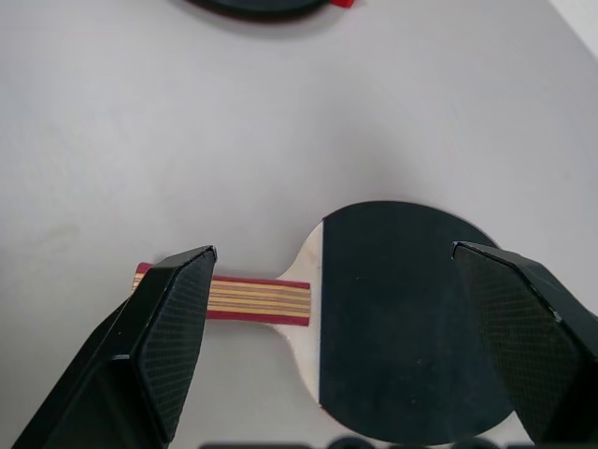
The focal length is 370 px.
Query: For the log: distance between the spot at pixel x=118, y=408 and the spot at pixel x=368, y=173 in cm?
Result: Roughly 21.8 centimeters
Query: Checking: how far is the spot at pixel x=167, y=117 from my camera right now in cm?
Result: Roughly 23.4 centimeters
Query: Farther one, the spot at pixel x=368, y=173 or the spot at pixel x=43, y=206?
Result: The spot at pixel x=368, y=173
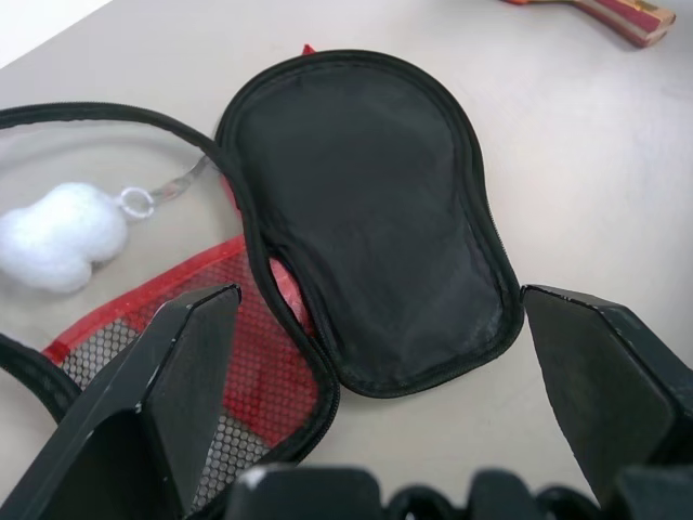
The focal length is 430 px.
Query: For the log: distance between the spot at pixel x=311, y=273 and the spot at pixel x=577, y=498 in cm?
Result: Roughly 19.2 centimeters
Query: Checking: how far is the spot at pixel x=311, y=273 from my camera right now in cm?
Result: Roughly 23.9 centimeters
Query: Farther one, the spot at pixel x=441, y=355 or the spot at pixel x=557, y=402?
Result: The spot at pixel x=441, y=355
